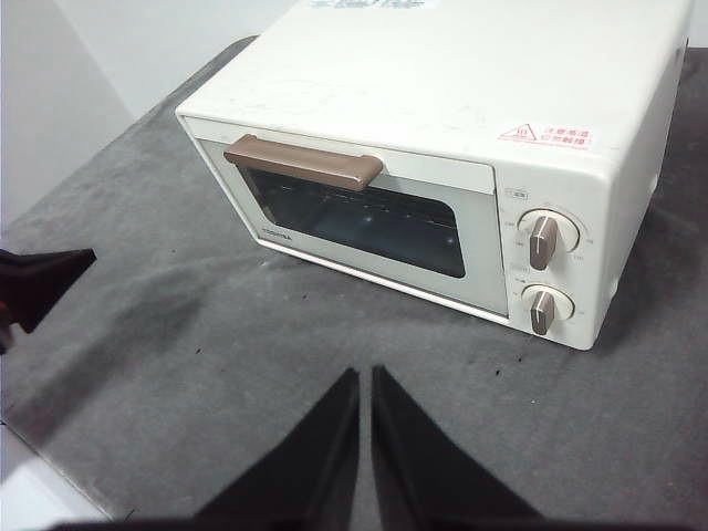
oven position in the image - [443, 167]
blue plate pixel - Not visible.
